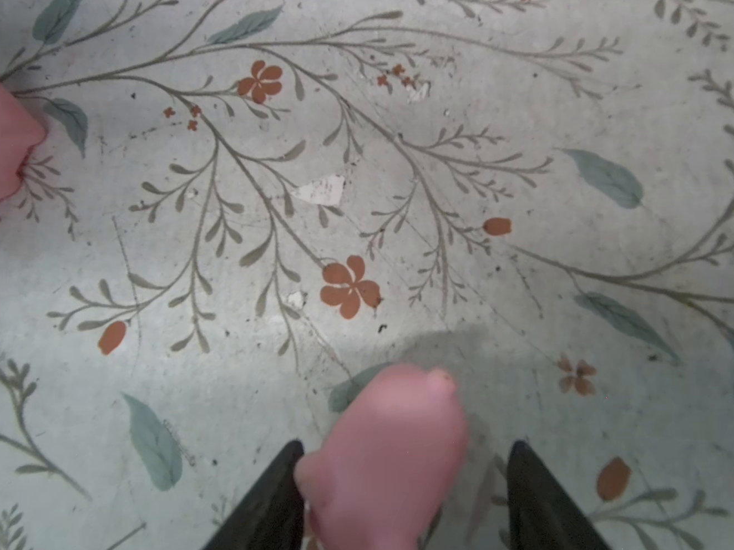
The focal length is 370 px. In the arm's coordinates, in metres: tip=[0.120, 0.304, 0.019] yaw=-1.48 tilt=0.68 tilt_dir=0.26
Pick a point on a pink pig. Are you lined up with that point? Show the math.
Pink pig: pixel (376, 482)
Spot straight below the gripper: (403, 460)
Offset right in the image ≈ -0.004 m
Offset up in the image ≈ 0.000 m
Image right, in the arm's axes = (cos(yaw), sin(yaw)) = (cos(-1.48), sin(-1.48)) = (0.091, -0.996)
Image up, in the arm's axes = (-sin(yaw), cos(yaw)) = (0.996, 0.091)
Move = offset right * image right + offset up * image up = -0.004 * (0.091, -0.996) + 0.000 * (0.996, 0.091) = (0.000, 0.004) m
Goal = tip + move = (0.120, 0.304) + (0.000, 0.004) = (0.120, 0.308) m
Distance to move = sqrt(0.000^2 + 0.004^2) = 0.004 m
Lined up (within 0.02 m)? 0.004 < 0.02, so yes
